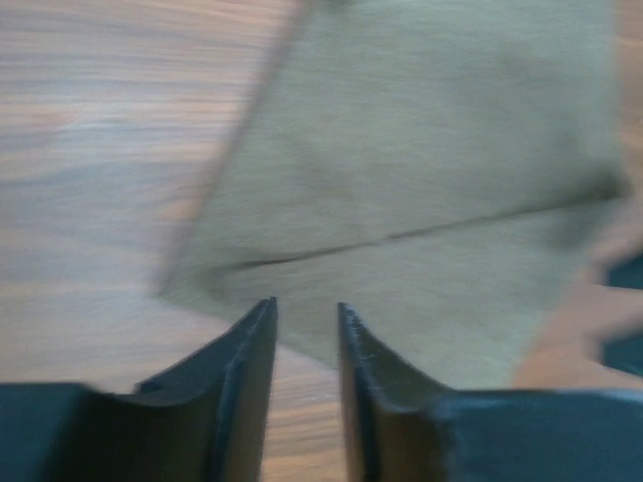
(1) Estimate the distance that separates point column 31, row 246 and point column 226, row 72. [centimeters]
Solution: Roughly 13.6 cm.
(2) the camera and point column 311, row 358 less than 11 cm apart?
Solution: No.
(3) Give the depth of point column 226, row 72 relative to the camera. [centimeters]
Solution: Roughly 21.0 cm.
